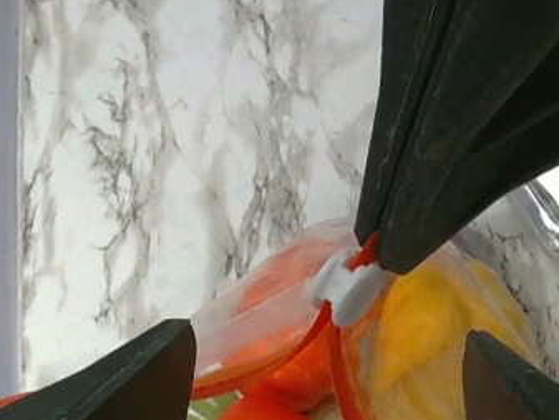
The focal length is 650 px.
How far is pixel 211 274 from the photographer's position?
0.450 metres

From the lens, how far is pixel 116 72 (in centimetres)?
52.1

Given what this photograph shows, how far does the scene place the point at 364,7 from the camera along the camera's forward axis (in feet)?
1.382

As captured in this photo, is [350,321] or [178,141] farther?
[178,141]

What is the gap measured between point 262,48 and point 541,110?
0.359 meters

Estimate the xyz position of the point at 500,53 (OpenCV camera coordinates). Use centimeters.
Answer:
(3.2, -2.3, 9.3)

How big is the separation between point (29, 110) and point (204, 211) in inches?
8.01

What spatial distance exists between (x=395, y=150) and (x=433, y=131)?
0.012 meters

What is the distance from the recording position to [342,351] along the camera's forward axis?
0.469 feet

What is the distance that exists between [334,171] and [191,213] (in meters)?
0.112

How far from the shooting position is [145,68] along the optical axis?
507 mm

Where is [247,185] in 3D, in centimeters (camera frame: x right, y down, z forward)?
(-2.0, -1.6, 44.6)

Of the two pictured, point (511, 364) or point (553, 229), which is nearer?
point (511, 364)

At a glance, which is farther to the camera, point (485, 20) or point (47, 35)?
point (47, 35)

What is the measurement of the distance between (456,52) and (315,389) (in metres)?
0.182

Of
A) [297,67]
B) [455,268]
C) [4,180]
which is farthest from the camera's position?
[4,180]

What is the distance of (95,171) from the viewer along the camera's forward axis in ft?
1.699

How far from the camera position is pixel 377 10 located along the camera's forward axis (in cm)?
41.6

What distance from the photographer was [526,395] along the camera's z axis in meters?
0.096

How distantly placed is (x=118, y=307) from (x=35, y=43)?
0.784 ft

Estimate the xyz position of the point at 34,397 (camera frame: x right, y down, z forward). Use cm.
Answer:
(-3.7, 2.8, 10.0)

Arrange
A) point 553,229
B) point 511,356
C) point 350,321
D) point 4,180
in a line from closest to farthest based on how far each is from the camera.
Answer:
point 511,356 → point 350,321 → point 553,229 → point 4,180

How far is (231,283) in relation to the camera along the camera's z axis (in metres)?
0.440
